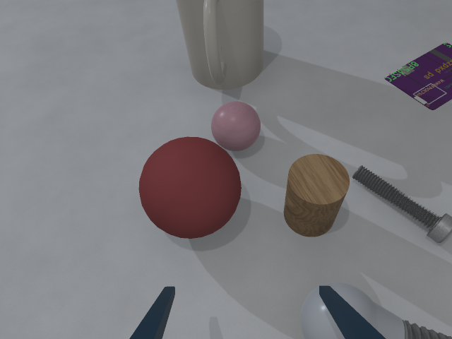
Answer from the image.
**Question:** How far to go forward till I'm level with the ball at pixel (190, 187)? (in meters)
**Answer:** That'd be 0.044 m.

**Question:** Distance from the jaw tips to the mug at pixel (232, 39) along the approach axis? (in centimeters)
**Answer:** Roughly 14.1 cm.

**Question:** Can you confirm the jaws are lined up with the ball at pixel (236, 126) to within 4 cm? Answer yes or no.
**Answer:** no

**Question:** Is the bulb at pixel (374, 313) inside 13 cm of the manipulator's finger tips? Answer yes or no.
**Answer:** yes

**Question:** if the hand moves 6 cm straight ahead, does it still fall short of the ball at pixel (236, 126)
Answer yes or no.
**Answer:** yes

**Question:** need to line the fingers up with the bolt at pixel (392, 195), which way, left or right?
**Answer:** Confirmed: right.

